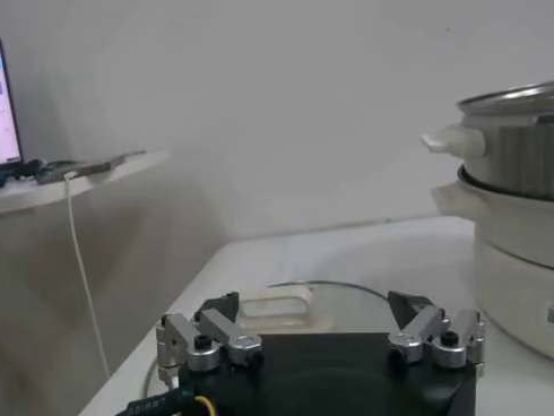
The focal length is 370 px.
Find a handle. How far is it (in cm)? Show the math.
Location: (458, 140)
Opposite edges: (427, 134), (485, 147)
Apparent span = √((485 − 427)² + (147 − 134)²) = 59 px
Real span ≈ 5.3 cm
Distance = focal length × real span / apparent span = 370 × 5.3 / 59 = 33.2 cm
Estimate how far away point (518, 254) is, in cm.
31.1
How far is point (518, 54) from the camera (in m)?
0.612
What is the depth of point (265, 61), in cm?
67.2
